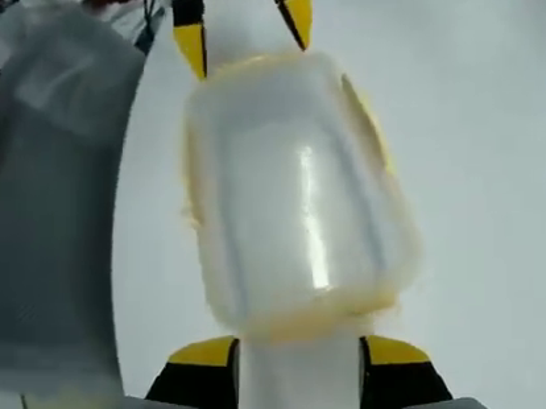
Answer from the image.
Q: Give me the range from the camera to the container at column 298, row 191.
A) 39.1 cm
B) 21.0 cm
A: B
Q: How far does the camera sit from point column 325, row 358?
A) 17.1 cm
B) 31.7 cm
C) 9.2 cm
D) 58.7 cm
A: A
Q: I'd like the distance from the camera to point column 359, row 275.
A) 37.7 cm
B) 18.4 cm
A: B
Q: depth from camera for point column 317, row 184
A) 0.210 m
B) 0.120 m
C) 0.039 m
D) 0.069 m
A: A
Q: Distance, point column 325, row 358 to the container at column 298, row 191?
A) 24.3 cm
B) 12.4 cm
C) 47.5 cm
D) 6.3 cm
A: B
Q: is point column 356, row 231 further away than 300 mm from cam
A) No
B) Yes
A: A
